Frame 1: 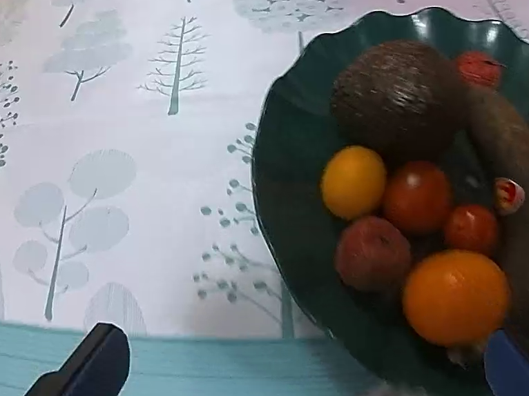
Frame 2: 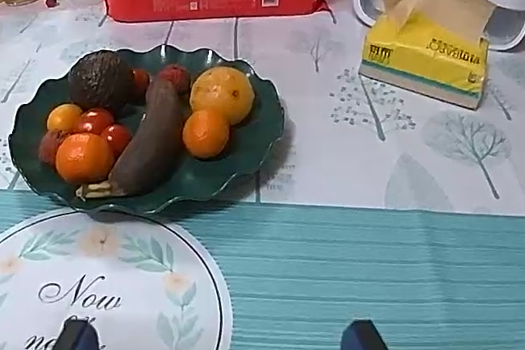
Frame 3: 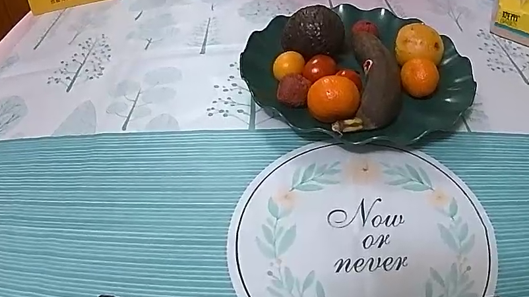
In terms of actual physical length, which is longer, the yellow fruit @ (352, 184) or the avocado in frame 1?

the avocado

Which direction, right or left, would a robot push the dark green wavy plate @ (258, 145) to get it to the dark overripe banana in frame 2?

left

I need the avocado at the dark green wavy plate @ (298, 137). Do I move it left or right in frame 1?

left

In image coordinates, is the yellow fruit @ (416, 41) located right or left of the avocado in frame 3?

right

